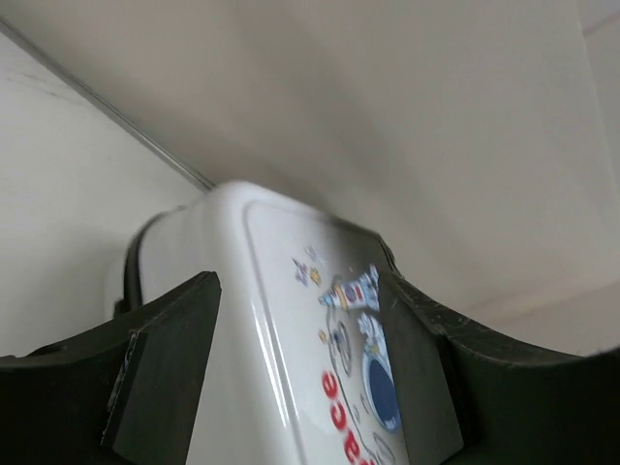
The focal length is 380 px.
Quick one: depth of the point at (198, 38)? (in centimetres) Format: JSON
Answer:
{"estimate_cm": 47.6}
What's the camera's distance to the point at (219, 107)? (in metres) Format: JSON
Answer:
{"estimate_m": 0.551}
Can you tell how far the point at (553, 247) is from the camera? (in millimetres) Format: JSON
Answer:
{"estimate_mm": 789}
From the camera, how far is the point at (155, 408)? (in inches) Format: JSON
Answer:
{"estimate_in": 3.5}
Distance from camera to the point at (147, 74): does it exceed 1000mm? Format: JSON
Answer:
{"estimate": false}
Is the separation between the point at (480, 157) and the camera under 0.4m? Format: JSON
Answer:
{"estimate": false}
